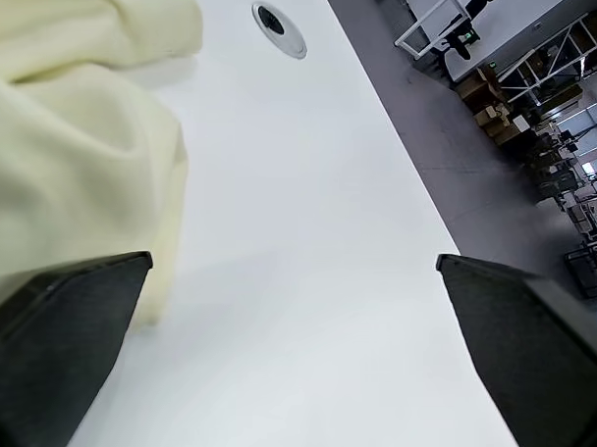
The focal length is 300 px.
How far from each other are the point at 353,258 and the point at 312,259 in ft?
0.13

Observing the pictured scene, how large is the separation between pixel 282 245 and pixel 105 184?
0.09m

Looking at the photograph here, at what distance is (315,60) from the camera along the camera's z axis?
0.979ft

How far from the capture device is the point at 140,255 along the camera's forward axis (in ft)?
0.30

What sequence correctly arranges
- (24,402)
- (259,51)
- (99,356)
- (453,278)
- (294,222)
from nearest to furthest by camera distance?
(24,402) < (99,356) < (453,278) < (294,222) < (259,51)

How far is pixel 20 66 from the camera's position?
10.9cm

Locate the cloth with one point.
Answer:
(73,136)

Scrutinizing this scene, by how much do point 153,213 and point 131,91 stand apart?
0.193 feet

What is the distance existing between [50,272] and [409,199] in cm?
29.3

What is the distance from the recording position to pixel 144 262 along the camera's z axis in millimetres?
90

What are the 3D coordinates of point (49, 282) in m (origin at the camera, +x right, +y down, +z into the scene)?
(-0.050, 0.012, 0.059)

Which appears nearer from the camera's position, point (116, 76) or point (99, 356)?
point (99, 356)

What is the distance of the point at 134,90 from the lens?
0.453 feet

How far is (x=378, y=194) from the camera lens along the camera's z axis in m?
0.27

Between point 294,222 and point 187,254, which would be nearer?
point 187,254

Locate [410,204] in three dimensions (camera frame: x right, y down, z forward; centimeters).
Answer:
(11.2, -1.9, 30.0)

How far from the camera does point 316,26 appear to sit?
1.094 ft

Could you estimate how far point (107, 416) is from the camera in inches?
3.41
